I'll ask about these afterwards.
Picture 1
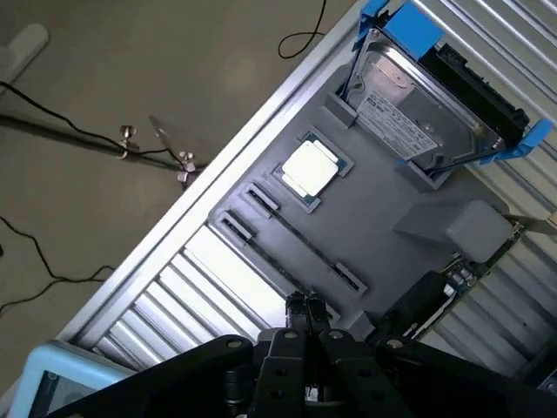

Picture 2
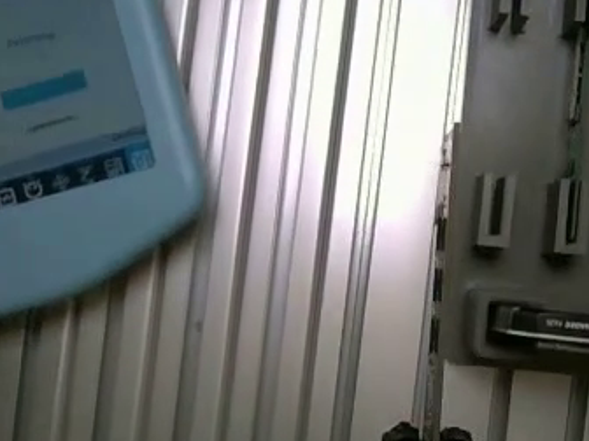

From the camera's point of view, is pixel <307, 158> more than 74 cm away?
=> no
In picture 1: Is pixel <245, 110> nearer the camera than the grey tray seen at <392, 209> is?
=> no
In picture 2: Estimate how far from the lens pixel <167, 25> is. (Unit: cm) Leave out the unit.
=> 36.3
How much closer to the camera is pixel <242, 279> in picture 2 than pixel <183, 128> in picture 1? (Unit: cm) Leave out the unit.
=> 87.6
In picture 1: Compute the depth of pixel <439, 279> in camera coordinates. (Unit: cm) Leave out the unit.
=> 27.0
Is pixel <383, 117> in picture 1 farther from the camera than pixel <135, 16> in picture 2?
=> no
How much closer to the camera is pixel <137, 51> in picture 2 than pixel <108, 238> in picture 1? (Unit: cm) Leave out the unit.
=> 93.5
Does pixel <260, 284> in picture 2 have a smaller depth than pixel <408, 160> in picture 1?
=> no
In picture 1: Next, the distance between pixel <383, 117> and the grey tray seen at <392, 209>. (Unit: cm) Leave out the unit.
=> 10.1
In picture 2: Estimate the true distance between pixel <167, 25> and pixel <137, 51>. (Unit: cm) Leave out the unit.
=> 4.9
